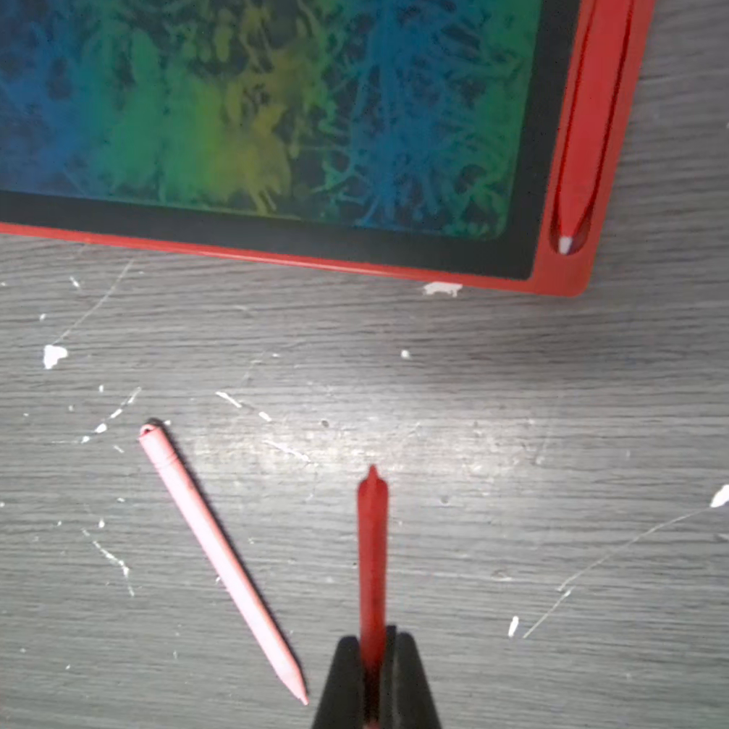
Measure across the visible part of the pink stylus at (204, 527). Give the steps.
Real size ≈ 12.1 cm
Endpoints: (145, 425), (306, 703)
Size in pixels = √((306 − 145)² + (703 − 425)²) = 321 px
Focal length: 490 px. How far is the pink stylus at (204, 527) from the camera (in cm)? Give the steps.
Distance = focal length × real size / size in pixels = 490 × 12.1 / 321 = 18.5 cm
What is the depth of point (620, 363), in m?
0.139
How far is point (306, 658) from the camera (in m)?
0.191
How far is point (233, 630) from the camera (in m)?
0.193
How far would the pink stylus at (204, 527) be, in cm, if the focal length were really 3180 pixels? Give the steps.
Distance = focal length × real size / size in pixels = 3180 × 12.1 / 321 = 119.9 cm
